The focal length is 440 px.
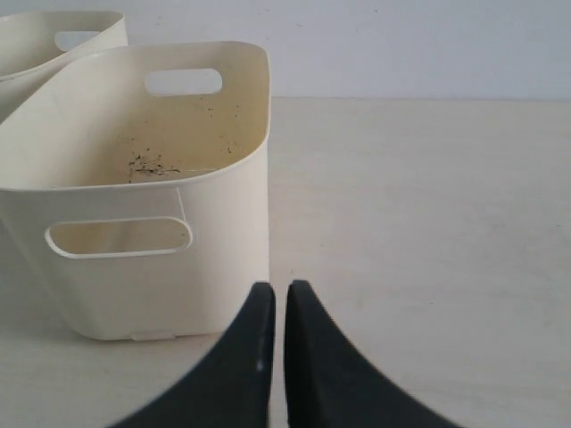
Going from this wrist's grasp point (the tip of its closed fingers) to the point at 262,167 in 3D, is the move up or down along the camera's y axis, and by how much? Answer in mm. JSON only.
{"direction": "up", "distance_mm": 48}

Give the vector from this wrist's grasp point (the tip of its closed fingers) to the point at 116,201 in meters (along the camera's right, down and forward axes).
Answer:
(-0.085, -0.029, 0.105)

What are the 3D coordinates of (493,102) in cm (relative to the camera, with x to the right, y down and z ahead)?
(29.6, -13.1, 62.6)

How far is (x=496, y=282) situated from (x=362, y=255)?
10.7 cm

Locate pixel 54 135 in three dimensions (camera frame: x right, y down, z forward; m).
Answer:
(-0.173, -0.046, 0.336)

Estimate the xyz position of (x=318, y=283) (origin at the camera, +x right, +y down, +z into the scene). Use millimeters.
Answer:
(28, 71, 360)

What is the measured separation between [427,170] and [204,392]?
18.09 inches

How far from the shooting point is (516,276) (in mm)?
357

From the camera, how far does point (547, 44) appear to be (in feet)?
1.874

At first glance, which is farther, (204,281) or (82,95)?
(82,95)

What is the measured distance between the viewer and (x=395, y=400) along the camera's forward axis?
0.066 meters

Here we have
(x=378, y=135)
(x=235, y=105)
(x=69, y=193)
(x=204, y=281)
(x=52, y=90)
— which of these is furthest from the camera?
(x=378, y=135)

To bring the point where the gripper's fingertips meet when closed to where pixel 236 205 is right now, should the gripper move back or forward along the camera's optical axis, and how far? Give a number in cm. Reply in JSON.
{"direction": "forward", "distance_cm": 12.5}

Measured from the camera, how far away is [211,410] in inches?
2.44

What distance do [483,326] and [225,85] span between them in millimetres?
314

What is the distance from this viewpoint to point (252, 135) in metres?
0.472

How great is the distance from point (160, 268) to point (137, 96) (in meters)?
0.237

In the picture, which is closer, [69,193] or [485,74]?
[69,193]

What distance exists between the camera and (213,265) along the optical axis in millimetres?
269

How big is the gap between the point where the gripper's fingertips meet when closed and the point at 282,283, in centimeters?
24.3

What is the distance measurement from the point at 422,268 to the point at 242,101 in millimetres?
239

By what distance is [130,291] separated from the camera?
28.0 cm

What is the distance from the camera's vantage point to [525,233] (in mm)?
400

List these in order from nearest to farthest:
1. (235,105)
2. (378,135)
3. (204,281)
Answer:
1. (204,281)
2. (235,105)
3. (378,135)

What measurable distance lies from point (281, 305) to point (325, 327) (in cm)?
1.9

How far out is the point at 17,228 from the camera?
0.249 m

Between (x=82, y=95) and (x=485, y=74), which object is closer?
(x=82, y=95)
